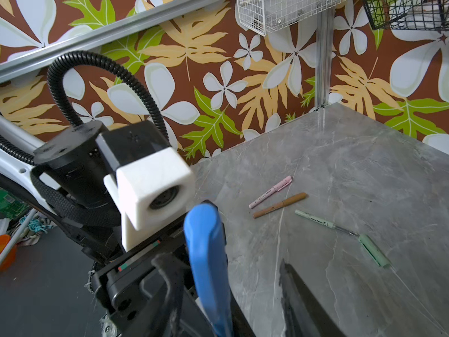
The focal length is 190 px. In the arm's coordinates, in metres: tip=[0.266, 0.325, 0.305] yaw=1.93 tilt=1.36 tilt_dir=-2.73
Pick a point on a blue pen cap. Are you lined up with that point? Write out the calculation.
Blue pen cap: pixel (197, 238)
Spot straight below the gripper: (228, 275)
Gap right in the picture ≈ 0.002 m
Gap up in the picture ≈ -0.007 m (as if seen from straight overhead; perspective puts the point's pixel above the landing spot)
Picture right, in the arm's axes = (cos(yaw), sin(yaw)) = (cos(1.93), sin(1.93)) = (-0.352, 0.936)
Picture up, in the arm's axes = (-sin(yaw), cos(yaw)) = (-0.936, -0.352)
Move = gap right × picture right + gap up × picture up = 0.002 × (-0.352, 0.936) + (-0.007) × (-0.936, -0.352) = (0.006, 0.004) m
Target = tip + move = (0.266, 0.325) + (0.006, 0.004) = (0.272, 0.329) m
Length of the move = √(0.006² + 0.004²) = 0.007 m
Lined up (within 0.02 m)? 0.007 < 0.02, so yes
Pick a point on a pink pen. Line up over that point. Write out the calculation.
Pink pen: pixel (287, 180)
Spot straight below the gripper: (228, 275)
Gap right in the picture ≈ 0.093 m
Gap up in the picture ≈ 0.327 m
Picture right, in the arm's axes = (cos(yaw), sin(yaw)) = (cos(1.93), sin(1.93)) = (-0.352, 0.936)
Picture up, in the arm's axes = (-sin(yaw), cos(yaw)) = (-0.936, -0.352)
Move = gap right × picture right + gap up × picture up = 0.093 × (-0.352, 0.936) + 0.327 × (-0.936, -0.352) = (-0.339, -0.028) m
Target = tip + move = (0.266, 0.325) + (-0.339, -0.028) = (-0.073, 0.297) m
Length of the move = √((-0.339)² + (-0.028)²) = 0.340 m
Lined up before the move (within 0.02 m)? 0.340 ≥ 0.02, so no
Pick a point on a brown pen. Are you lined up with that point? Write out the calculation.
Brown pen: pixel (300, 195)
Spot straight below the gripper: (228, 275)
Gap right in the picture ≈ 0.111 m
Gap up in the picture ≈ 0.271 m
Picture right, in the arm's axes = (cos(yaw), sin(yaw)) = (cos(1.93), sin(1.93)) = (-0.352, 0.936)
Picture up, in the arm's axes = (-sin(yaw), cos(yaw)) = (-0.936, -0.352)
Move = gap right × picture right + gap up × picture up = 0.111 × (-0.352, 0.936) + 0.271 × (-0.936, -0.352) = (-0.293, 0.009) m
Target = tip + move = (0.266, 0.325) + (-0.293, 0.009) = (-0.027, 0.334) m
Length of the move = √((-0.293)² + 0.009²) = 0.293 m
Lined up (within 0.02 m)? 0.293 ≥ 0.02, so no
